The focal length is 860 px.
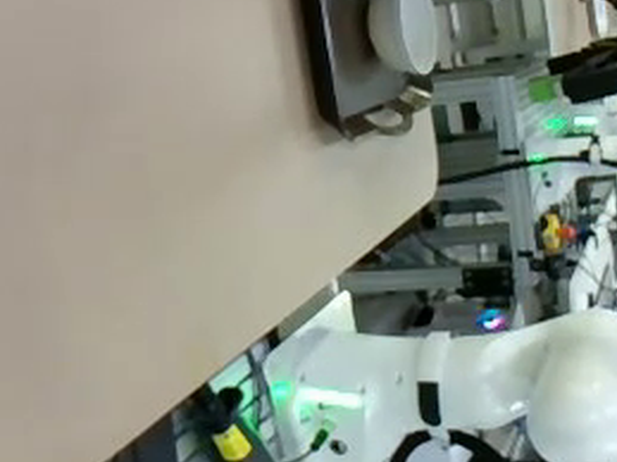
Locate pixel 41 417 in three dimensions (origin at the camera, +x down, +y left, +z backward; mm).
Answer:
(121, 171, -530)

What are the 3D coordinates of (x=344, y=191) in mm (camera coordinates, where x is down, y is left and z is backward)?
(-46, -42, -1011)

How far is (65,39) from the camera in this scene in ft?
1.877

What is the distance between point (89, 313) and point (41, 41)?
190 mm

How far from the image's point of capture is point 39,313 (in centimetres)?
53.5

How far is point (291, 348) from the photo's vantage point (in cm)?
104.8

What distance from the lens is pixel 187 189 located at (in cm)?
73.3

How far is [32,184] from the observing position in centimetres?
53.5

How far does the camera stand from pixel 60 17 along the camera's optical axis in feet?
1.854

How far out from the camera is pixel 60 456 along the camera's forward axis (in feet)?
1.790

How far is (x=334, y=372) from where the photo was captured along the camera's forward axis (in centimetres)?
107.3

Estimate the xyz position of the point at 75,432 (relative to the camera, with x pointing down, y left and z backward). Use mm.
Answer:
(137, 159, -564)

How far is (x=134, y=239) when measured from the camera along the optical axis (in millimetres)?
657

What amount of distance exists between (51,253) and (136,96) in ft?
0.545
